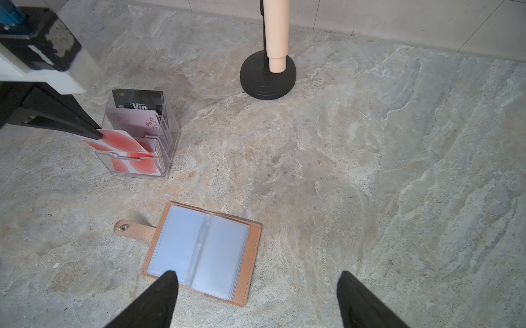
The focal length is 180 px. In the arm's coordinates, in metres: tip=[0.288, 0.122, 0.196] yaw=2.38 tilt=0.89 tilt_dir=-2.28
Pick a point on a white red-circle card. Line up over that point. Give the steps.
White red-circle card: at (122, 140)
Where the gripper would land: (264, 269)
Offset right in the image: about -0.196 m
Offset up in the image: about 0.153 m
Image right, in the arm's axes = (cos(yaw), sin(yaw)) = (cos(2.38), sin(2.38)) = (-0.724, 0.690)
Image up, in the arm's axes = (-sin(yaw), cos(yaw)) = (-0.690, -0.724)
Move = offset right * image right + offset up * image up = -0.196 * (-0.724, 0.690) + 0.153 * (-0.690, -0.724) = (0.036, -0.246) m
Goal = tip + move = (0.288, 0.122) + (0.036, -0.246) = (0.324, -0.124) m
Length of the move = sqrt(0.036^2 + (-0.246)^2) = 0.249 m
Lined up to begin with (within 0.02 m)? 0.249 >= 0.02, so no
